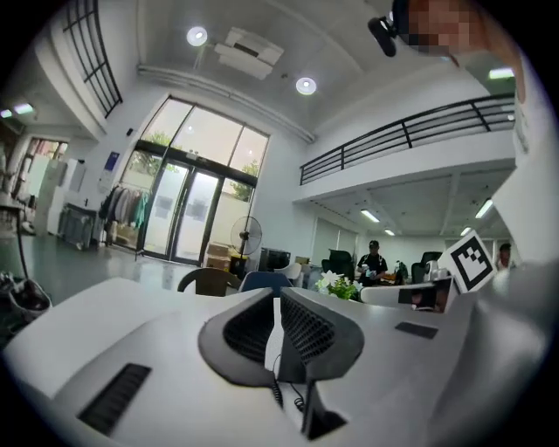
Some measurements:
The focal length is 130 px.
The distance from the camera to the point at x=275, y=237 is 3.75 m.
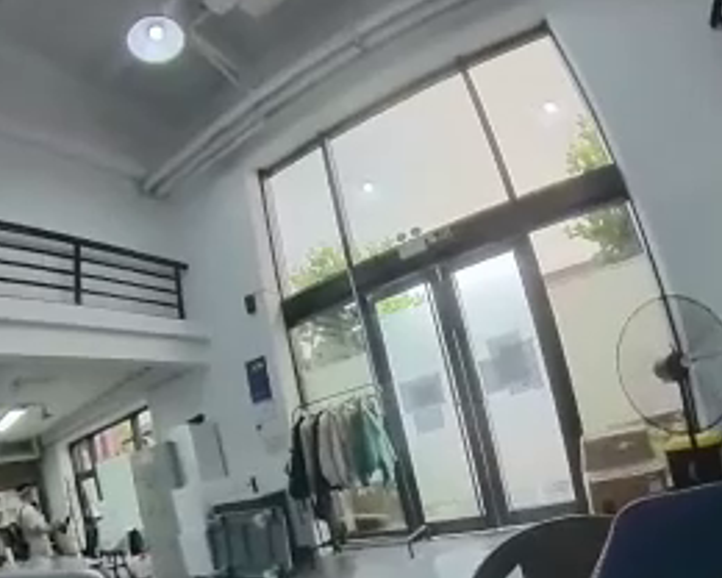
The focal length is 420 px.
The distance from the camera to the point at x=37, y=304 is 3.55 m.
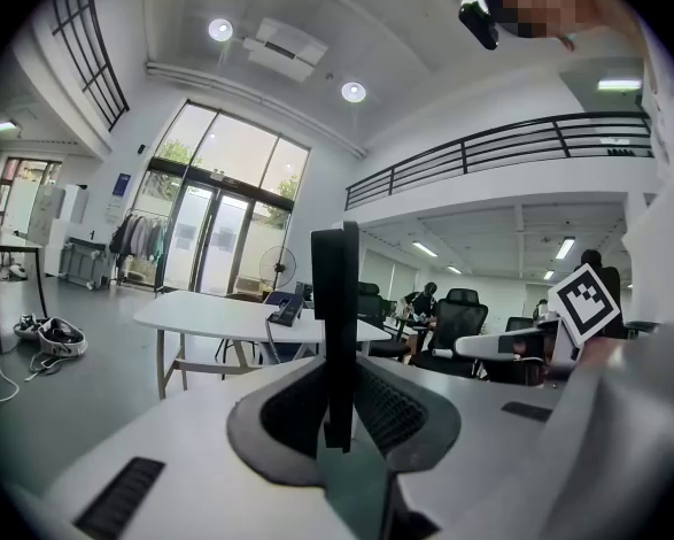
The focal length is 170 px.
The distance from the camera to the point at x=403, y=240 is 4.78 m.
